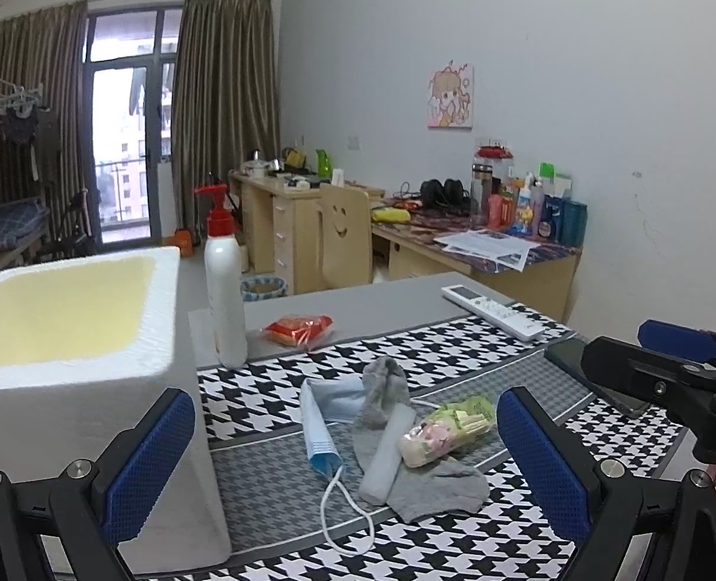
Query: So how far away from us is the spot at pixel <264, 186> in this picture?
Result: Roughly 2.178 meters from the viewpoint.
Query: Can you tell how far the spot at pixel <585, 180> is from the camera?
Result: Its depth is about 1.004 meters.
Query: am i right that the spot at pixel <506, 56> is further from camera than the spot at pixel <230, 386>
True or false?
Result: True
